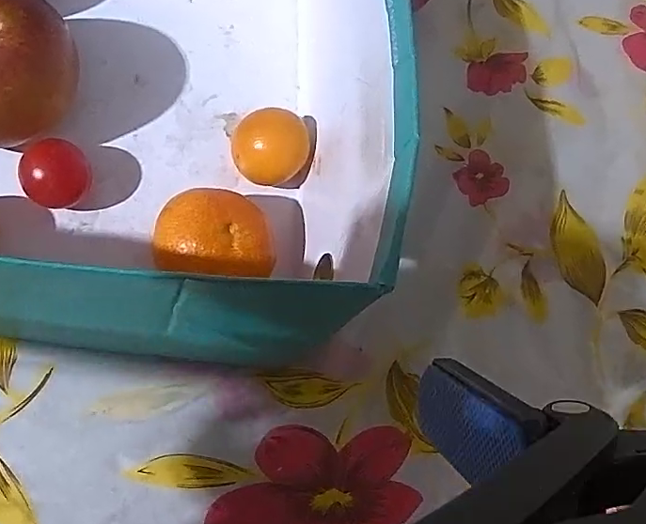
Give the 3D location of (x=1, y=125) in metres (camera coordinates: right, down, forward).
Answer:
(-0.119, -0.051, 0.239)

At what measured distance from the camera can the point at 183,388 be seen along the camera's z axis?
266 millimetres

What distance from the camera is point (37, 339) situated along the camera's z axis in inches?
9.74

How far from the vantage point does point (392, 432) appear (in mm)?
284

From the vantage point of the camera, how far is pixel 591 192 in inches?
13.90

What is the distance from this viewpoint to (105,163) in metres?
0.284

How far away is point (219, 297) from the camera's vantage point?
183mm

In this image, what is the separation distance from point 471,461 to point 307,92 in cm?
22.9

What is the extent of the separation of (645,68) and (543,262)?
0.169 metres

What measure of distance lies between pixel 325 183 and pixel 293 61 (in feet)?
0.291

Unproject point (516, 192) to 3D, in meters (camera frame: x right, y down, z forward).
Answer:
(0.097, -0.032, 0.338)

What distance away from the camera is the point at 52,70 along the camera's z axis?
243 mm

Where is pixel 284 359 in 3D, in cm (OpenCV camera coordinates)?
(-1.4, 3.6, 26.2)

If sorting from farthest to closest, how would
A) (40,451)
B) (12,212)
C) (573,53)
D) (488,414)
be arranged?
(573,53) > (12,212) > (40,451) > (488,414)

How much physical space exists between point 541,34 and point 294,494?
282 mm

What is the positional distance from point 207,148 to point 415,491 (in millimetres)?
171

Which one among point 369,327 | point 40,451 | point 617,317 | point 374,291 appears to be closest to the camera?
point 374,291

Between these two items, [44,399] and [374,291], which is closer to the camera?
[374,291]

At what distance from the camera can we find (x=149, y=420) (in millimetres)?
258

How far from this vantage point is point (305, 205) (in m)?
0.294

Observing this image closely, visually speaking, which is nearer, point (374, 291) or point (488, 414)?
point (488, 414)

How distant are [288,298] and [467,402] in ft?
0.258

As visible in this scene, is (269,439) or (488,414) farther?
(269,439)
